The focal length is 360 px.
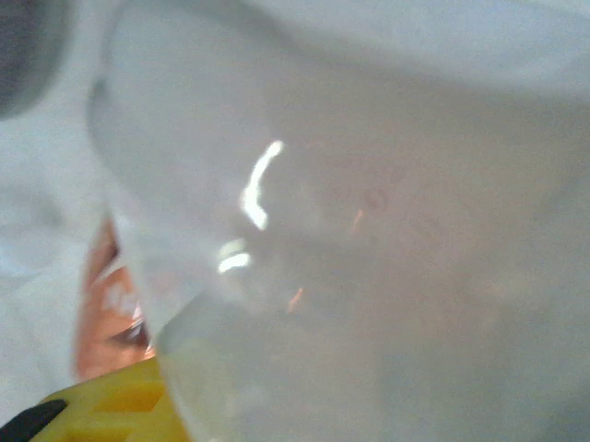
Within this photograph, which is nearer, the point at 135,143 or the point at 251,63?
the point at 251,63

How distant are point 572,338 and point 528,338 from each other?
1.5 centimetres

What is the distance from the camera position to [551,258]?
0.140 meters

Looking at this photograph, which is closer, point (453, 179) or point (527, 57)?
point (527, 57)

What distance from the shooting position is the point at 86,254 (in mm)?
247

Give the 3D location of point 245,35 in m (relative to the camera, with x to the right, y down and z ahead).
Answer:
(-0.019, -0.077, 0.148)

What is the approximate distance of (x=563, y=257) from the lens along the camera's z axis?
13.8cm

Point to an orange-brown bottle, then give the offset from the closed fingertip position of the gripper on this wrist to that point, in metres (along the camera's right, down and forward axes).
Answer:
[106, 305], offset (-0.084, 0.002, 0.068)

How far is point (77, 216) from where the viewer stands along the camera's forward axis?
234 millimetres

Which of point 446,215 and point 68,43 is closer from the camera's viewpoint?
point 446,215

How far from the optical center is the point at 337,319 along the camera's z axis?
17.0 centimetres

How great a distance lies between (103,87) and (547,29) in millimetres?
191

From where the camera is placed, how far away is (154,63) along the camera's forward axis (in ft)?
0.553

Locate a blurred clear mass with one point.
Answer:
(350, 259)

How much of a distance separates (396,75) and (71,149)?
0.185 metres

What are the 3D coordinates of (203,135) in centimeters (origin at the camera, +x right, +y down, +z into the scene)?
(-4.2, -4.2, 17.5)

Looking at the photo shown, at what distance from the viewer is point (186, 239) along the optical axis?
186 mm

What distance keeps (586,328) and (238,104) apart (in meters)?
0.172

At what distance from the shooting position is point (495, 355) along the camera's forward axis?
16.2 cm
